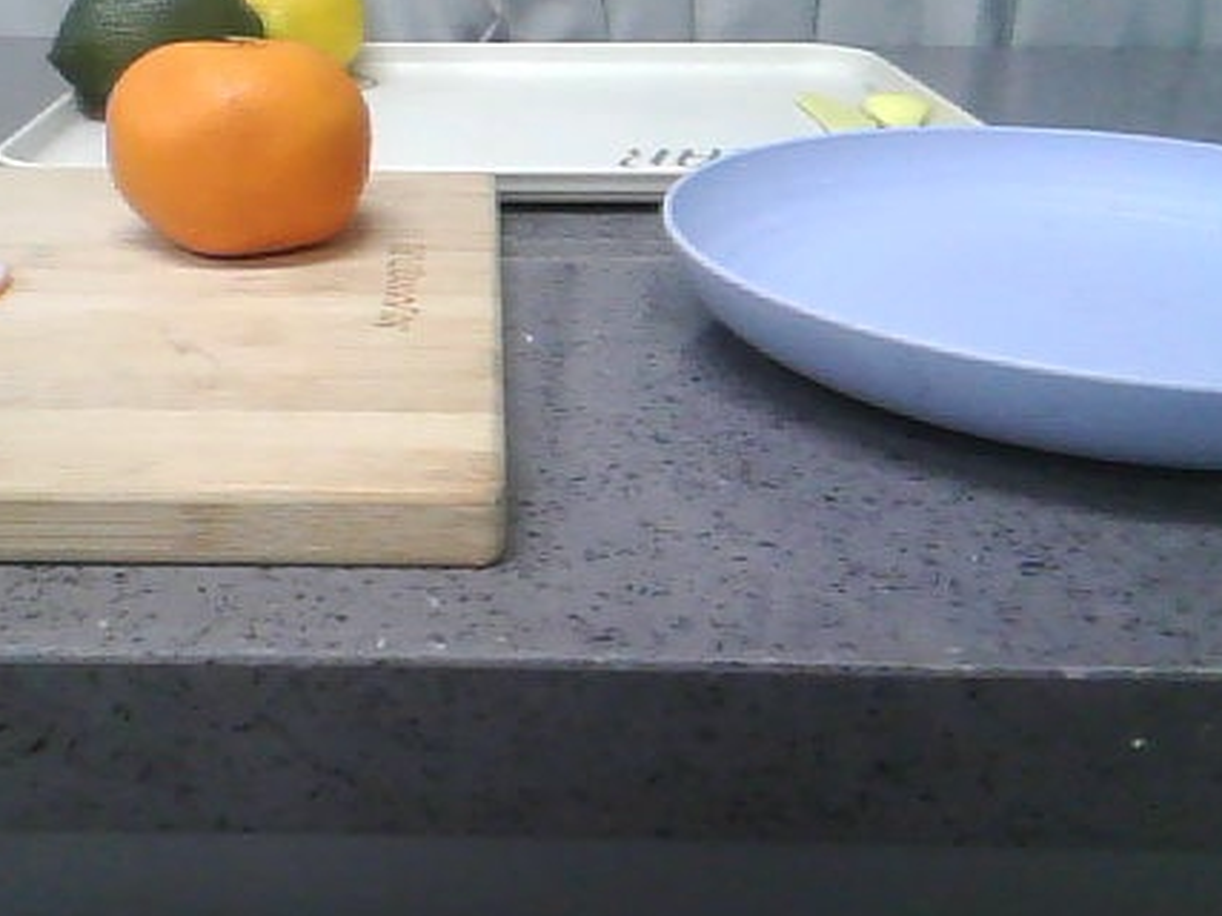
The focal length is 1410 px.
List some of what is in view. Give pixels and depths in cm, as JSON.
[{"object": "orange mandarin fruit", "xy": [213, 144], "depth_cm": 36.7}, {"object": "green lime", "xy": [127, 10], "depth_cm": 58.9}]
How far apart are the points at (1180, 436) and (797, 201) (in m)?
0.194
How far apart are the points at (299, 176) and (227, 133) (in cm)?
2.2
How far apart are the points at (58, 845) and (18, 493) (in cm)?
7.6
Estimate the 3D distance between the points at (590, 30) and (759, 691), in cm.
64.7
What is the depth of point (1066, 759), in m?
0.250
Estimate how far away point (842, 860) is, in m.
0.285
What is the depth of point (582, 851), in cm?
28.5
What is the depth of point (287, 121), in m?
0.370
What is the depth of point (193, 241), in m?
0.380
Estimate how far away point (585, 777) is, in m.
0.253
